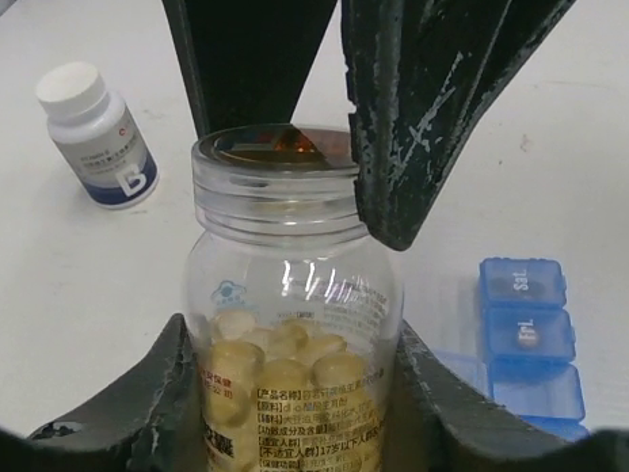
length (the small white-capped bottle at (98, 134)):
9.4 centimeters
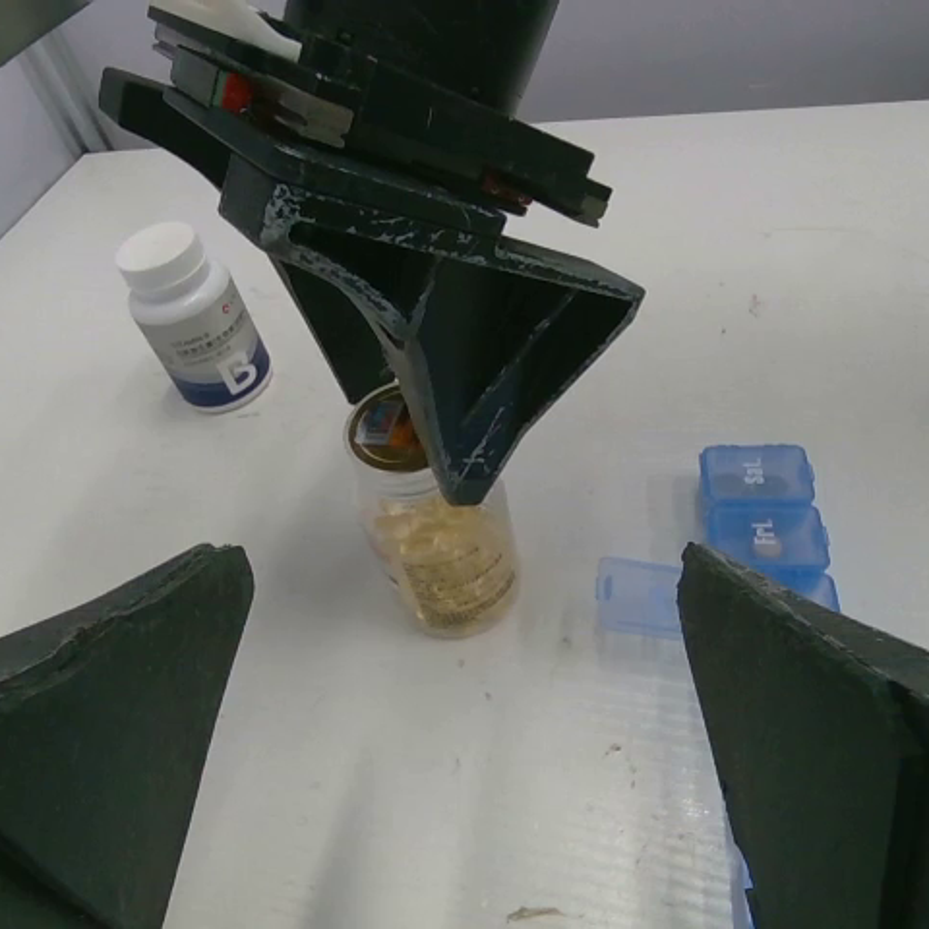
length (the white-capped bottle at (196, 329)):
9.4 centimeters
